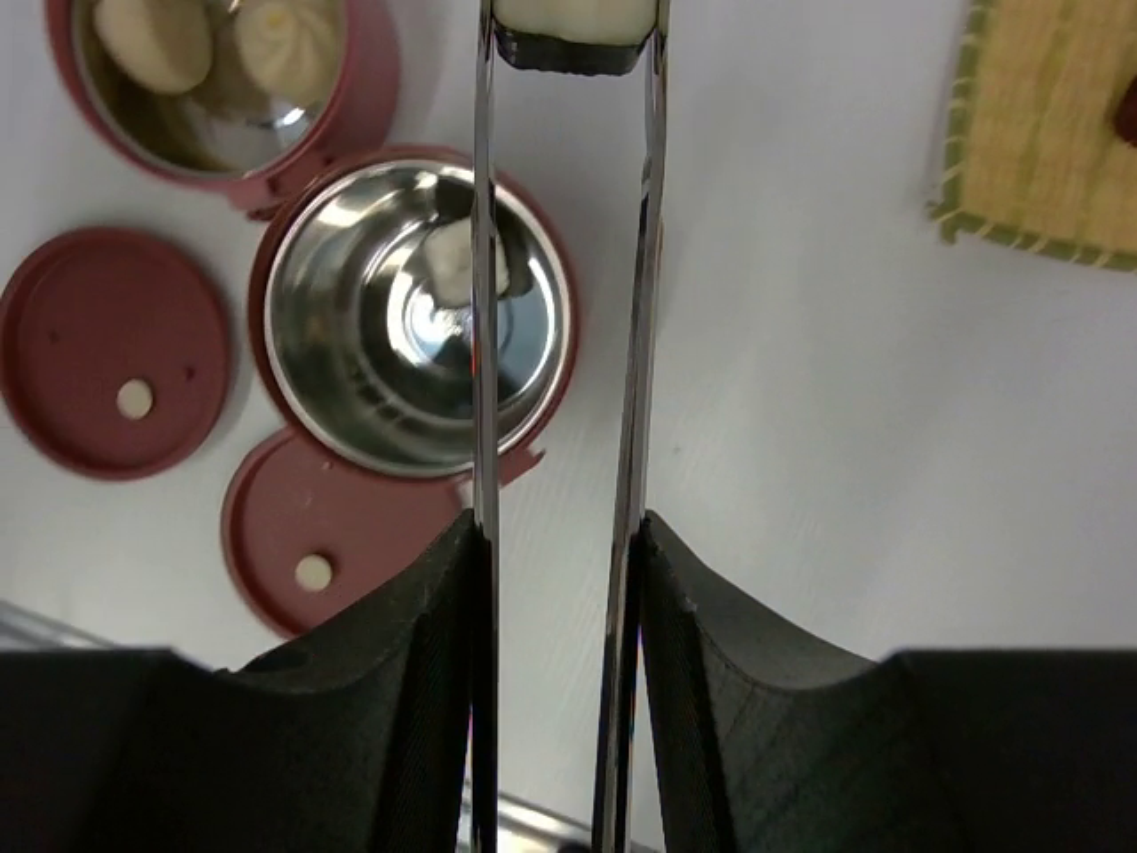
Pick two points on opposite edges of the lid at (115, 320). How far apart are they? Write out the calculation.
Physical size ≈ 14.2 cm
Edge pixels: (115, 228), (115, 478)
Apparent size = 478 - 228 = 250 px
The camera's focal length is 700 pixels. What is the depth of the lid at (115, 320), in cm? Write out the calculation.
Distance from the camera = focal length × physical size / apparent size = 700 × 14.2 / 250 = 39.8 cm
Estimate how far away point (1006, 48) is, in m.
0.33
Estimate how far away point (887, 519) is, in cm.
38.4
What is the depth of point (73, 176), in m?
0.39
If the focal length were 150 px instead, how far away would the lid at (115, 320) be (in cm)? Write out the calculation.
Distance from the camera = focal length × physical size / apparent size = 150 × 14.2 / 250 = 8.5 cm
